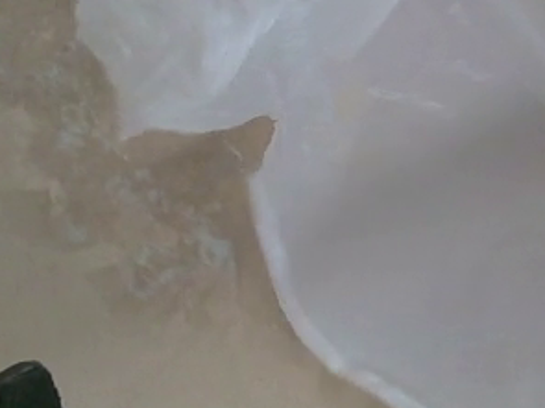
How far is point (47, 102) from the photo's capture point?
1.001 feet

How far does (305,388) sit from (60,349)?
0.089m

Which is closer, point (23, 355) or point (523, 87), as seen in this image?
point (23, 355)

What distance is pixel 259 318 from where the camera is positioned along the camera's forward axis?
285 millimetres

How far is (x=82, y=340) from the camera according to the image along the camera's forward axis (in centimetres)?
27.4

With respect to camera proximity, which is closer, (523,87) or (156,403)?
(156,403)

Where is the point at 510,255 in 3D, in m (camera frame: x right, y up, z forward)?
(0.099, -0.022, 0.293)

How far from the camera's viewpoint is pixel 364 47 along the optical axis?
0.322 metres

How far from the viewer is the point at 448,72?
0.322m

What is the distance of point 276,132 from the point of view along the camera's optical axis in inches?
12.26

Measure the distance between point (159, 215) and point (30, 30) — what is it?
0.098 m

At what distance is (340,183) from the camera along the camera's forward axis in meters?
0.303

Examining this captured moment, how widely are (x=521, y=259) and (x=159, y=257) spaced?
146 millimetres

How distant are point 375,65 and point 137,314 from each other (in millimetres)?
146

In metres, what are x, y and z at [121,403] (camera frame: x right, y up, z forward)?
(-0.052, -0.069, 0.268)

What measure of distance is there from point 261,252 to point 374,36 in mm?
112

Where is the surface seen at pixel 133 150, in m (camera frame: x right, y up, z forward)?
(-0.055, 0.022, 0.303)

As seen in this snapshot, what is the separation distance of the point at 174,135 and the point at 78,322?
8.2cm

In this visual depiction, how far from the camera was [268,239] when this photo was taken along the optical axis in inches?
11.69

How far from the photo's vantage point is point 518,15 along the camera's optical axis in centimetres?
32.1
